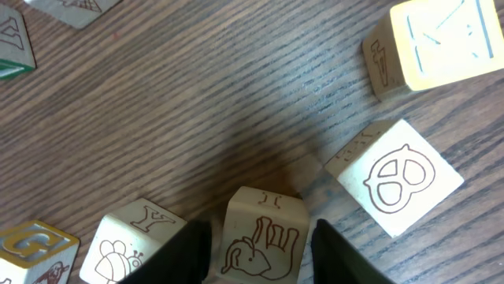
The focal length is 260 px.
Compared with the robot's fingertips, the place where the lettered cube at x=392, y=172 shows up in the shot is higher.
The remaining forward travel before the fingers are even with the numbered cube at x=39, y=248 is 1.5 centimetres.
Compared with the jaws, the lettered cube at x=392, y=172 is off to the right.
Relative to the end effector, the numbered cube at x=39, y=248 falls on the left.
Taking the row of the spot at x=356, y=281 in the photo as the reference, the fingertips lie above it.
